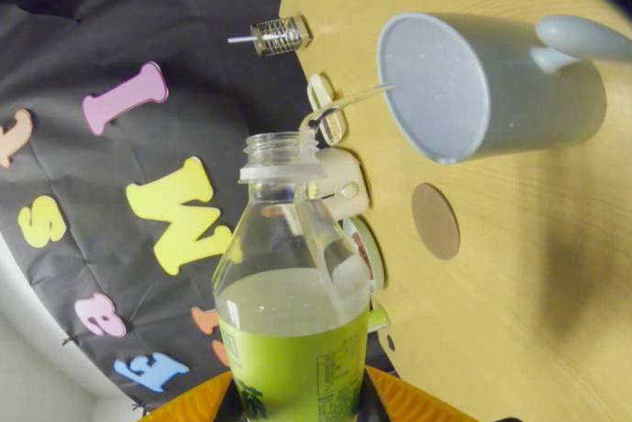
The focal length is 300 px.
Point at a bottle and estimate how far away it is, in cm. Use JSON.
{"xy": [291, 290], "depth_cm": 9.3}
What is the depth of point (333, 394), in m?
0.101
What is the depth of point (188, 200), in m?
0.818
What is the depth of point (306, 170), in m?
0.100
